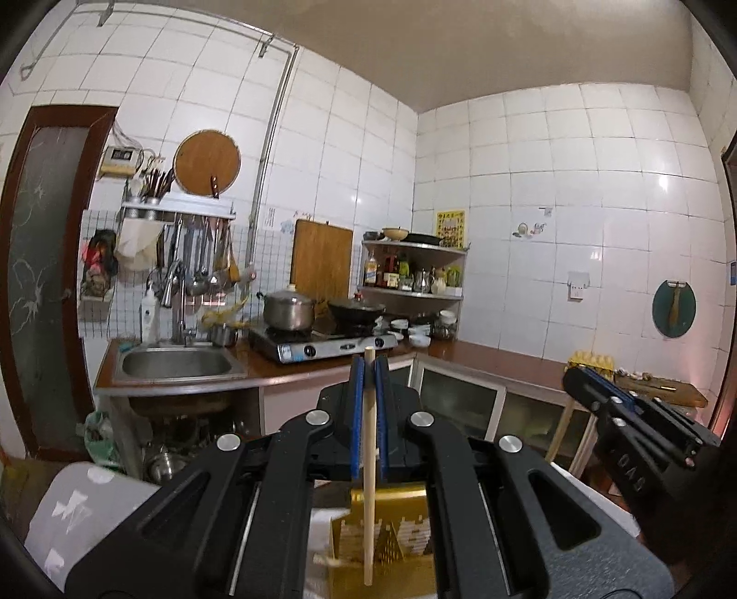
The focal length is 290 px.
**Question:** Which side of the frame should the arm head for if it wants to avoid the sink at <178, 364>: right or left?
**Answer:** right

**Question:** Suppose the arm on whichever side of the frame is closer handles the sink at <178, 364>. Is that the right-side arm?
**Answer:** no

